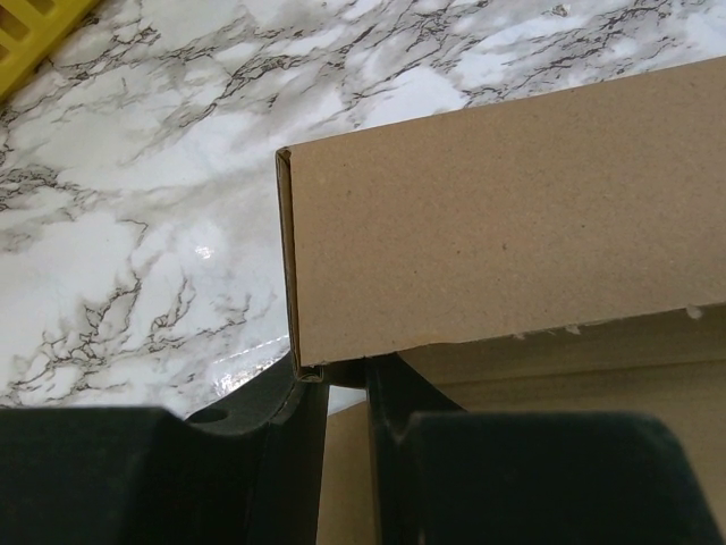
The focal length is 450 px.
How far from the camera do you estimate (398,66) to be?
19.8 centimetres

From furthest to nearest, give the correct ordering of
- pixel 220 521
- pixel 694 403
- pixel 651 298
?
1. pixel 694 403
2. pixel 651 298
3. pixel 220 521

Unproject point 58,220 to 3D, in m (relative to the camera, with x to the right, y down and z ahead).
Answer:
(-0.153, -0.028, 0.218)

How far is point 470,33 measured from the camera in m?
0.195

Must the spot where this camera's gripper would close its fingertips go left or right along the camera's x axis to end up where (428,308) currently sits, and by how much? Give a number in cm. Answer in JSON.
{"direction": "right", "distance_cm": 1.8}

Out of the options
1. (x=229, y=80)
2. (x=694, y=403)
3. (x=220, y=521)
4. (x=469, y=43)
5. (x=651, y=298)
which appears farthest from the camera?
(x=229, y=80)

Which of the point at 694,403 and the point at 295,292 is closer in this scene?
the point at 295,292

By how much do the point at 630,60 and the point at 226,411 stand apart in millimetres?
200

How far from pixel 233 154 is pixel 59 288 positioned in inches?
4.15

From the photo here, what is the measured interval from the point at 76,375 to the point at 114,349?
0.022m

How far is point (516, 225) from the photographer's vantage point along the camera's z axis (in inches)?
3.25

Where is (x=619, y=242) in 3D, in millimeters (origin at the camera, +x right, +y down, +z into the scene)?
(45, -6, 78)

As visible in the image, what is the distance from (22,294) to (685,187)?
0.865 feet

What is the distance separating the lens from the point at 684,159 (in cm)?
8.1

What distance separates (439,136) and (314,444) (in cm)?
7.4

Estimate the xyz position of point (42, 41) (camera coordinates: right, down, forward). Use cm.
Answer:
(-16.6, -12.2, 22.6)

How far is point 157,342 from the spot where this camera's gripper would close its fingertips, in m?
0.098

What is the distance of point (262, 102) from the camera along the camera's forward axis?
0.209 metres

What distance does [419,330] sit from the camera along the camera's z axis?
0.081 metres

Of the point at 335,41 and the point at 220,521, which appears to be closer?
the point at 220,521

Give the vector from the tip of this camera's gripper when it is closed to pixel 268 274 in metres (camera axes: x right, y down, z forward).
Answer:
(-0.036, -0.020, 0.042)

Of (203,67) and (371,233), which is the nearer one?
(371,233)

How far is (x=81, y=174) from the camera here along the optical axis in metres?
0.221

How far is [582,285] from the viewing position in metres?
0.077

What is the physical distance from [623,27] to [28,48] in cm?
28.1

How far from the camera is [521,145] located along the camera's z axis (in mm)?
87

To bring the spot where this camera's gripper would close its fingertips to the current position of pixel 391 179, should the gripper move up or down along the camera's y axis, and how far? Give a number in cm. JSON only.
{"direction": "up", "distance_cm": 3.9}
